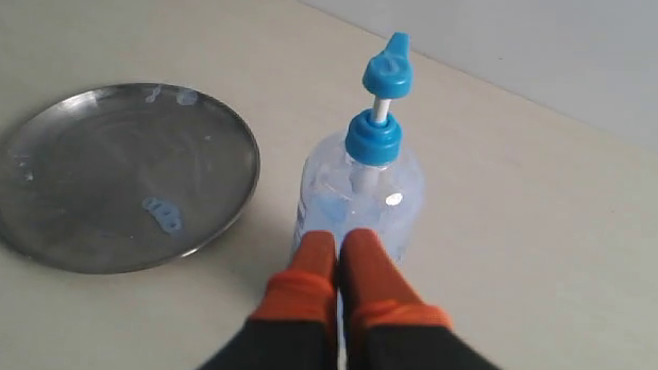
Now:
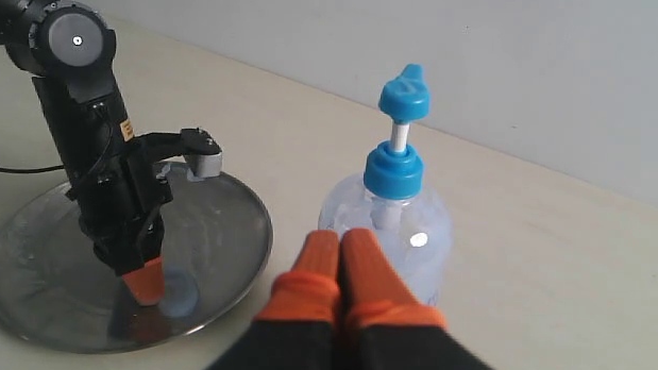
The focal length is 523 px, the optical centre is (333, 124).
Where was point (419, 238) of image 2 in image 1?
[394, 198]
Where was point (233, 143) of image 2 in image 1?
[227, 64]
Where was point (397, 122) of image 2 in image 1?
[379, 98]
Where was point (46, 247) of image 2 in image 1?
[43, 168]
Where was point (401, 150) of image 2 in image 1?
[382, 121]
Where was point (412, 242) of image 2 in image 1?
[388, 202]
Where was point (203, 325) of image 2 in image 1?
[195, 250]
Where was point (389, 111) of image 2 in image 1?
[372, 88]
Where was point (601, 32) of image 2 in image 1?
out of view
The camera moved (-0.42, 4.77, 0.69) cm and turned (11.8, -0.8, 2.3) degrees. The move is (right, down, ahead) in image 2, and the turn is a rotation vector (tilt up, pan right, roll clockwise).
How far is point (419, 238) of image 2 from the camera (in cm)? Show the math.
In image 1: (394, 198)
Lens distortion: small
Corrected for the turn = (394, 198) rotated by (-11.8, 0.8, -2.3) degrees = (410, 310)
Disparity in y = 310 - 238 = 72 px
Pixels from centre = 310 - 124 = 186 px
Depth = (focal length * move down - pixels from centre * move ahead) / disparity = (523 * 4.77 - 186 * 0.69) / 72 = (2494.71 - 128.34) / 72 = 2366.37 / 72 = 32.9 cm
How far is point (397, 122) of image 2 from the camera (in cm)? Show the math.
In image 1: (379, 98)
Lens distortion: small
Corrected for the turn = (379, 98) rotated by (-11.8, 0.8, -2.3) degrees = (388, 204)
Disparity in y = 204 - 122 = 82 px
Pixels from centre = 204 - 124 = 80 px
Depth = (focal length * move down - pixels from centre * move ahead) / disparity = (523 * 4.77 - 80 * 0.69) / 82 = (2494.71 - 55.2) / 82 = 2439.51 / 82 = 29.8 cm
